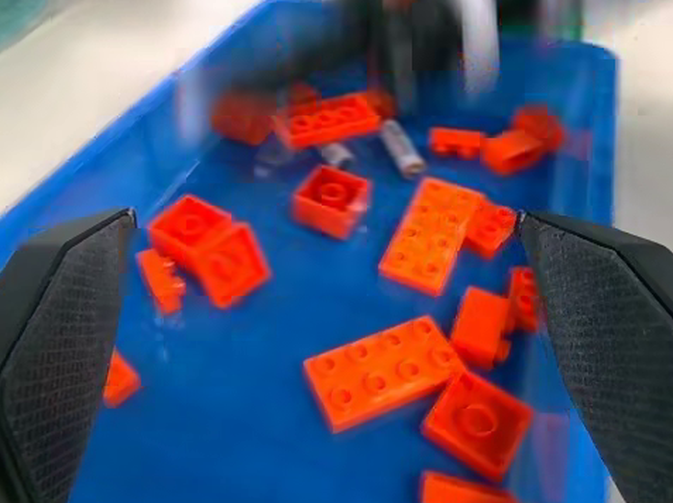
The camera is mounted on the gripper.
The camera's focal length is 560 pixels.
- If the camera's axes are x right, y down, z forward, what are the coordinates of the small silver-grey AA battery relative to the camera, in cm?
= 7.5, -1.5, 31.1
